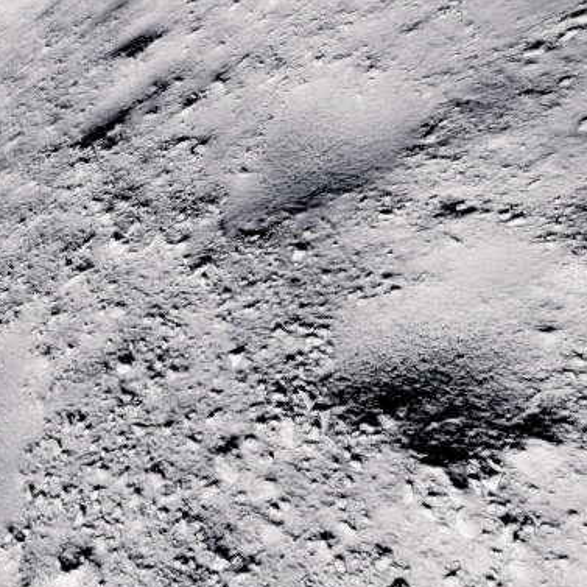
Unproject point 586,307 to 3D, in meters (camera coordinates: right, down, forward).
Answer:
(0.85, 0.04, 1.50)

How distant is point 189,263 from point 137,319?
1.22 ft

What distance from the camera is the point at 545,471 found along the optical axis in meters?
1.33

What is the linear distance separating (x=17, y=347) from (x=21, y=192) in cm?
168

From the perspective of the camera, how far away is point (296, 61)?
2.94 meters

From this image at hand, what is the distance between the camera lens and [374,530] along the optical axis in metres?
1.44

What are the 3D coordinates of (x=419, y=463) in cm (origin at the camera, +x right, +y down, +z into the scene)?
(37, 50, 148)

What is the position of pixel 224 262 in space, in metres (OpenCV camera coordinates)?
(-0.33, -0.14, 2.32)

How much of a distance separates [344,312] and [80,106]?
349 cm

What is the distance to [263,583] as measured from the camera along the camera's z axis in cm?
149

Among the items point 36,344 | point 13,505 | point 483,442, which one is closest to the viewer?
point 483,442

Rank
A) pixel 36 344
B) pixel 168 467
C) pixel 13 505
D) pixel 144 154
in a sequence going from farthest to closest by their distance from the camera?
1. pixel 144 154
2. pixel 36 344
3. pixel 13 505
4. pixel 168 467

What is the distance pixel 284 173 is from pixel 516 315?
1.32 meters

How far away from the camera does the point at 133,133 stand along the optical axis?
347 centimetres

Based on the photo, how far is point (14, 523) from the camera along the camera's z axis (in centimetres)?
206

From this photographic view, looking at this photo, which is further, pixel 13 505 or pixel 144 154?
pixel 144 154

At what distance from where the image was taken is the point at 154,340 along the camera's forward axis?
89.0 inches

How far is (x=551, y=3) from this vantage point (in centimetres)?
221

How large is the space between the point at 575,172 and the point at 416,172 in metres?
0.56

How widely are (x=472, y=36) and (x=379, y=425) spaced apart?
72.0 inches

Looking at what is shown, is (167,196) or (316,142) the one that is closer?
(316,142)

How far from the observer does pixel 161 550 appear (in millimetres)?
1694

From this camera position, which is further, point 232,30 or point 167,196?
point 232,30
